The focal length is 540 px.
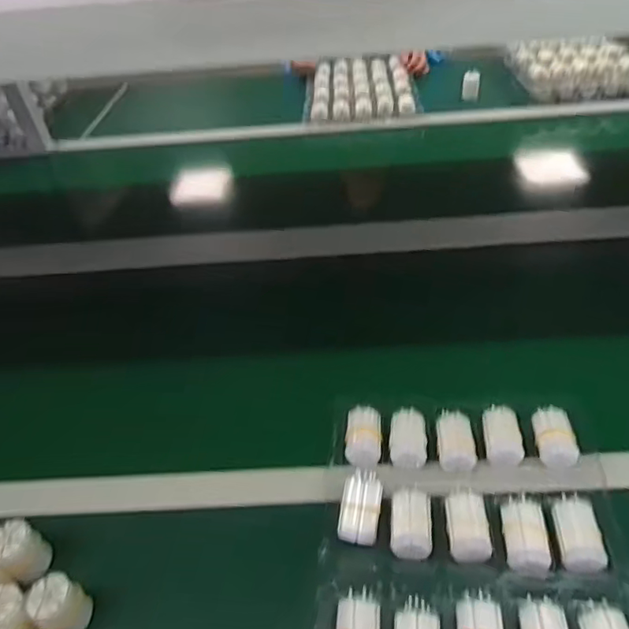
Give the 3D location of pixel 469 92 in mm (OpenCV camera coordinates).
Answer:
(406, -581, 1367)

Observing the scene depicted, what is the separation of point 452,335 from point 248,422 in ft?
1.247

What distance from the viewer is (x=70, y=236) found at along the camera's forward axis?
62.07 inches

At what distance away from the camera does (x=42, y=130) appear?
4.461 feet

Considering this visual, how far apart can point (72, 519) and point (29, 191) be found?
113.7 centimetres

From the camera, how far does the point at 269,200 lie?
219.3cm

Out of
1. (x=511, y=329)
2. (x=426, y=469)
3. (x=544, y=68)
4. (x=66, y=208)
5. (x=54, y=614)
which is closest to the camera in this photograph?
(x=54, y=614)

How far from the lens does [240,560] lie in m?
0.618

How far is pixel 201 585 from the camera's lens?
60.8 cm

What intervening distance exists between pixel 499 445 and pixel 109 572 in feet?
1.449

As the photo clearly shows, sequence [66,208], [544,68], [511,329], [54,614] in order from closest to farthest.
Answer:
[54,614] → [511,329] → [544,68] → [66,208]

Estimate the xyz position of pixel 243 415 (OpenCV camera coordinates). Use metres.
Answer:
(-0.119, 0.170, 0.920)

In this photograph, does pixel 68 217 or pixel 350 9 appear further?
pixel 68 217

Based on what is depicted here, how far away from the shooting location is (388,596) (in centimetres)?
50.4

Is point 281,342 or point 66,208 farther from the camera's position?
point 66,208

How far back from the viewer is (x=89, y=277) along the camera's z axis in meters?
1.180

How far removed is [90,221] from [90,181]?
11.9 centimetres

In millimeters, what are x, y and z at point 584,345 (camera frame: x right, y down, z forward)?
(436, 50, 849)

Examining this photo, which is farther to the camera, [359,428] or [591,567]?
[359,428]

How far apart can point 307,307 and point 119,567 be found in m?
0.477

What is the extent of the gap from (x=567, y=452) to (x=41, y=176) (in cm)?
144.1

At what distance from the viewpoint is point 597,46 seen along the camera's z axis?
4.443ft

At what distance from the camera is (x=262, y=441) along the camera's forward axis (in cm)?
92.8
